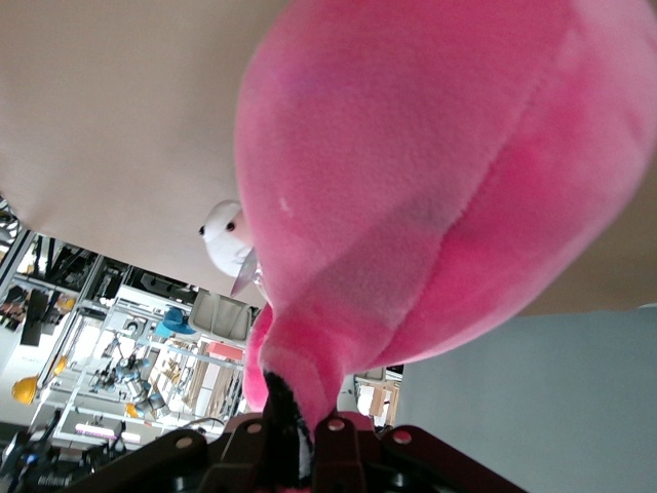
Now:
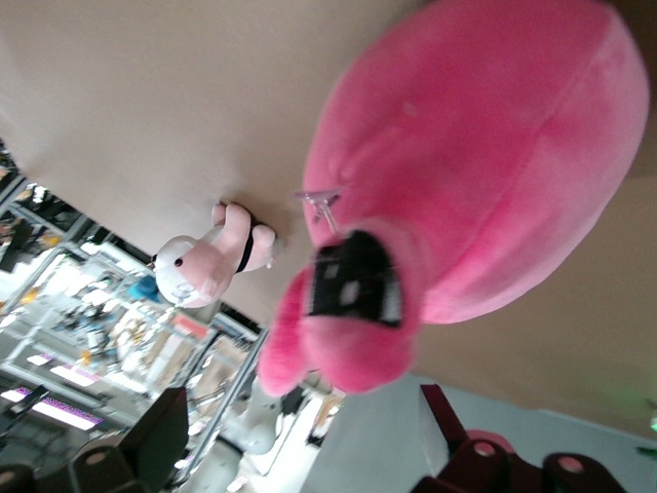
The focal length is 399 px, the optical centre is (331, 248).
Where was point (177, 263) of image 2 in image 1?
[231, 229]
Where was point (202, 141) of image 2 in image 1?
[231, 70]
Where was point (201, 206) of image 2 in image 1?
[231, 180]
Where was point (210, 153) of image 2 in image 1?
[242, 86]
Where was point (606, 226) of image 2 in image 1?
out of view
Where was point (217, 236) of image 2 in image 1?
hidden
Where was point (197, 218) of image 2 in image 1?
[226, 200]
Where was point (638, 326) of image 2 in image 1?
out of view
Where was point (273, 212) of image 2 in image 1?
hidden
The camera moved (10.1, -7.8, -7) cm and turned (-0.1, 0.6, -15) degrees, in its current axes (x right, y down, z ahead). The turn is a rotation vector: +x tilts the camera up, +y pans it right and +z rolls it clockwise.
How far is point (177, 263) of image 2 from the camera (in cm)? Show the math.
Match in image 1: (231, 229)
Lens distortion: small
Corrected for the turn = (231, 229) rotated by (0.1, -0.6, 15) degrees = (235, 202)
Parallax in y = 202 - 263 = -61 px
Pixels from centre = 202 - 248 = -46 px
Depth = (focal length * move down - pixels from centre * move ahead) / parallax = (399 * (-7.8) - (-46) * (-7)) / (-61) = (-3112.2 - 322) / (-61) = -3434.2 / (-61) = 56.3 cm
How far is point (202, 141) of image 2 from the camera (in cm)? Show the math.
Match in image 1: (231, 70)
Lens distortion: small
Corrected for the turn = (231, 70) rotated by (0.1, -0.6, 15) degrees = (276, 48)
Parallax in y = 48 - 141 = -93 px
Pixels from centre = 48 - 248 = -200 px
Depth = (focal length * move down - pixels from centre * move ahead) / parallax = (399 * (-7.8) - (-200) * (-7)) / (-93) = (-3112.2 - 1400) / (-93) = -4512.2 / (-93) = 48.5 cm
